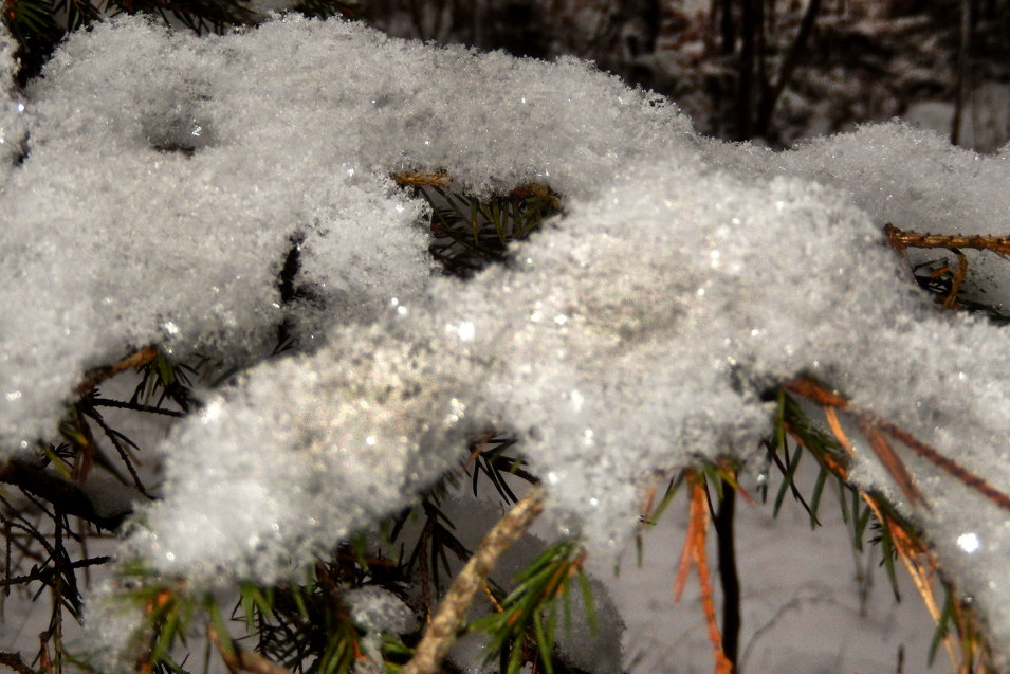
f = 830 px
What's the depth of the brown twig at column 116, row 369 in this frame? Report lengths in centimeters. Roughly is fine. about 20 cm
